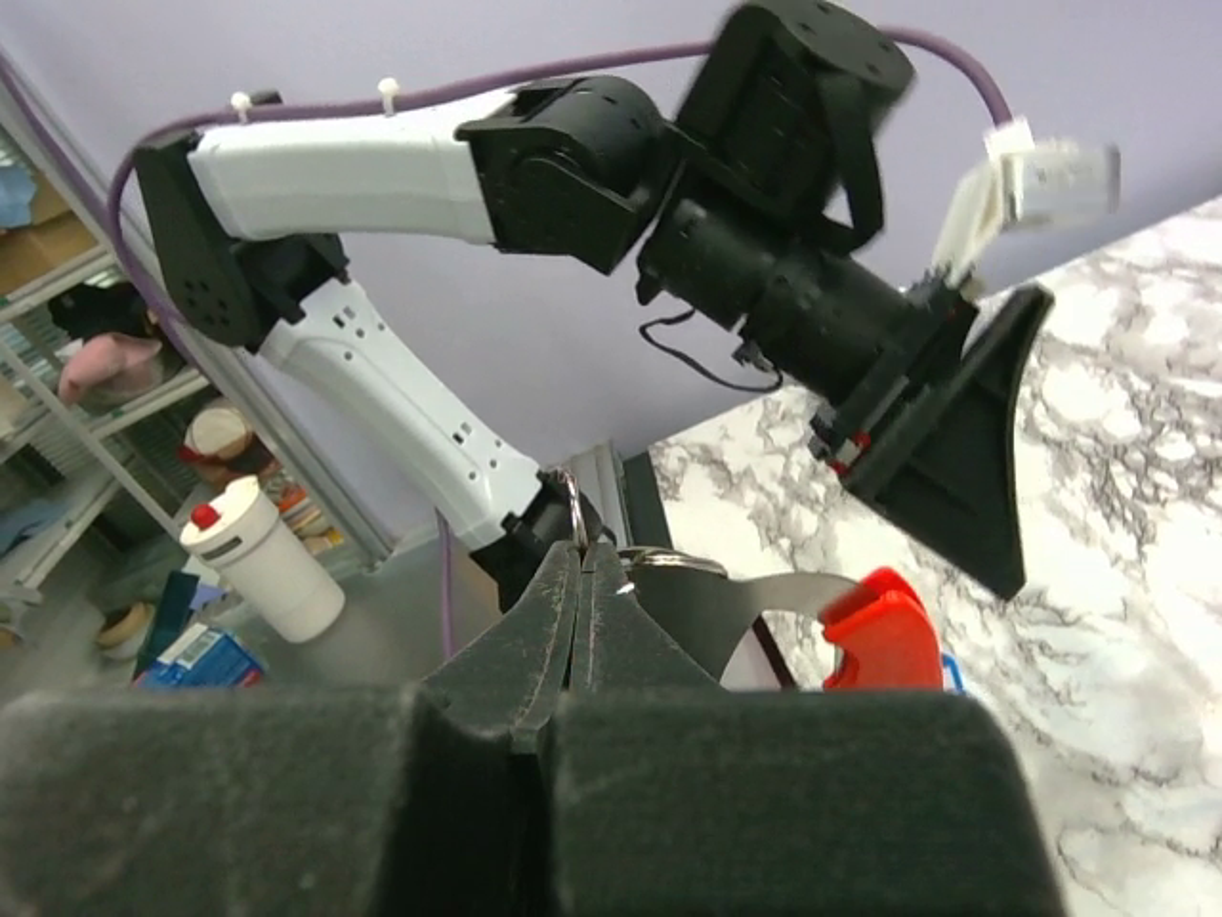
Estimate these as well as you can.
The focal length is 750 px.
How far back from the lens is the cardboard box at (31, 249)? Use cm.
199.0 cm

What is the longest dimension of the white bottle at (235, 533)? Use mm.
171 mm

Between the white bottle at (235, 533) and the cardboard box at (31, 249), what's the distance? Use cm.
187.3 cm

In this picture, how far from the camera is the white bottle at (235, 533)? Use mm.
710 mm

